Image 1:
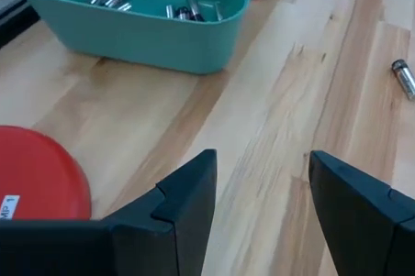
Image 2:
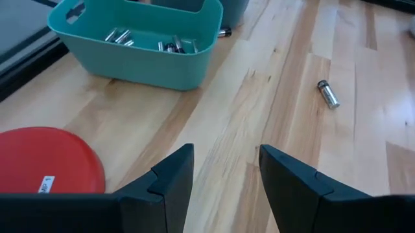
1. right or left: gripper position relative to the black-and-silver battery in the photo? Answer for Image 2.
Left.
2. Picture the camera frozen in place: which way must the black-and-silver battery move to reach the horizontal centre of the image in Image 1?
Left.
